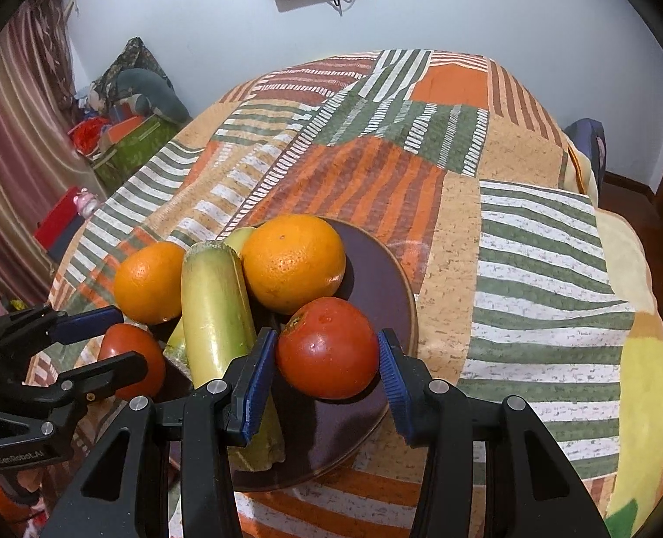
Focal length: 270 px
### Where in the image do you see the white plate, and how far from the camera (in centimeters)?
No white plate visible

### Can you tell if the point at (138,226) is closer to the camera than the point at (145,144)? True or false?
True

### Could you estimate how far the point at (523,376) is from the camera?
11.2 cm

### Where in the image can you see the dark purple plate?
(376,260)

